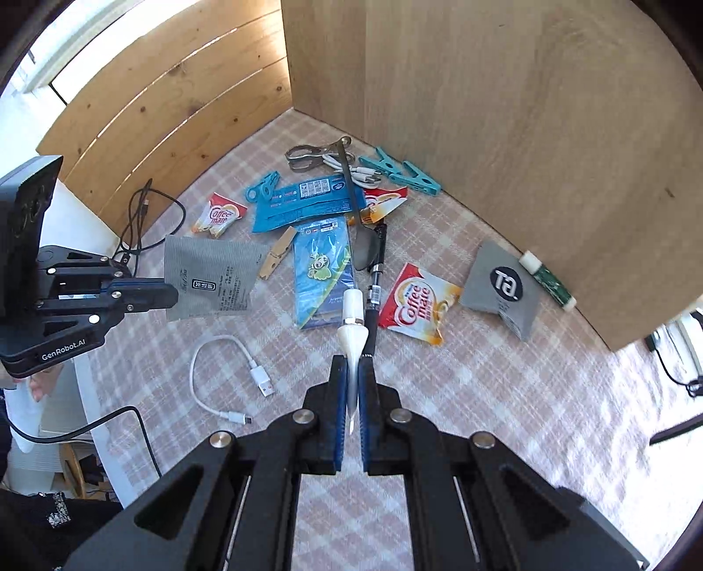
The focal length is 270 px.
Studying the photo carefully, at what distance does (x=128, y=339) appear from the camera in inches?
10.74

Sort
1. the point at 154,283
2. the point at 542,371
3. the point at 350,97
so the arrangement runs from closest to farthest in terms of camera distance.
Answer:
the point at 154,283, the point at 542,371, the point at 350,97

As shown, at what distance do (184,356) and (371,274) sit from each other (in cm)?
21.7

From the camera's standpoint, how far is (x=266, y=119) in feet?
1.184

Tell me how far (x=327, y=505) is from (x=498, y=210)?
30.4 centimetres

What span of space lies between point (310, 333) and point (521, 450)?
215 millimetres

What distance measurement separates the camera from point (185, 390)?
0.774 ft

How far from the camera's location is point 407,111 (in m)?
0.219

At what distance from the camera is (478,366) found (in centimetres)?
20.0

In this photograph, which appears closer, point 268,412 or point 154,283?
point 154,283

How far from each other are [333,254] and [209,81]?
335 mm

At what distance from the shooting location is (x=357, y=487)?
0.182 meters

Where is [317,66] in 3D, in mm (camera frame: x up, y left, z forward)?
(293, 45, 257)

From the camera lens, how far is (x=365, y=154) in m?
0.295

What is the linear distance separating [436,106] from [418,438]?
9.76 inches

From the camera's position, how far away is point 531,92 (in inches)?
4.62

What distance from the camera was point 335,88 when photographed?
0.267 m

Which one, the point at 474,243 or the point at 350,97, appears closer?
the point at 474,243

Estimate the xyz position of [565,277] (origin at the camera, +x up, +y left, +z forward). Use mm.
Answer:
(13, -194, 189)

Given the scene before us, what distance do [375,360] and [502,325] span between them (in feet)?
0.376

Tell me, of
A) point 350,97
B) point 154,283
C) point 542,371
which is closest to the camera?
point 154,283

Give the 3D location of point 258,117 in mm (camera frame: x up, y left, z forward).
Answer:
(281, 150, 350)
